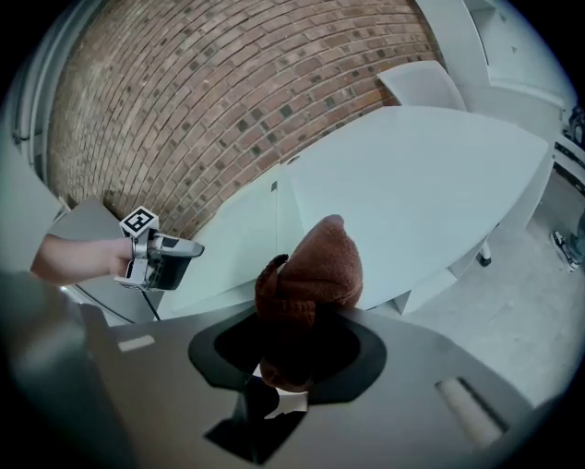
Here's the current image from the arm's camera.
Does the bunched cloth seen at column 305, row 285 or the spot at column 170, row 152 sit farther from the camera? the spot at column 170, row 152
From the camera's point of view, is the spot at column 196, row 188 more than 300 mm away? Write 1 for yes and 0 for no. 1
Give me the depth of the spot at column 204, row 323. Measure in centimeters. 6.1 cm
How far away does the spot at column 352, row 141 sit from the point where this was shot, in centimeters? 33.9 cm
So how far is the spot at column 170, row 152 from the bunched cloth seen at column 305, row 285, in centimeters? 81.1 cm
